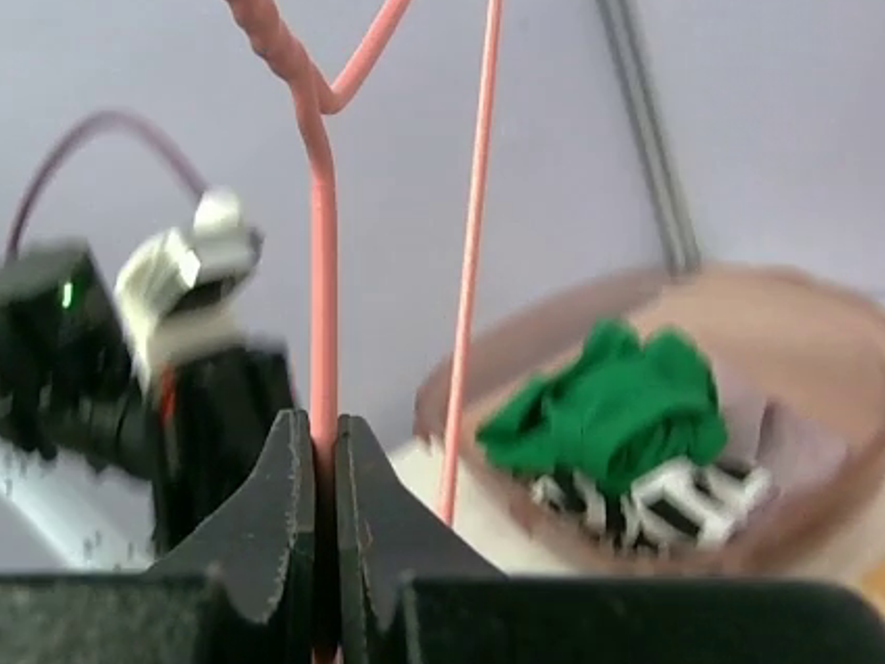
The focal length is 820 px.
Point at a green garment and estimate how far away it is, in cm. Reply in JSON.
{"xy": [631, 406], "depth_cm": 61.5}
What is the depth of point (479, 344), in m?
0.891
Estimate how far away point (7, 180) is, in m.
0.788
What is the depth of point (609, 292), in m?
0.898
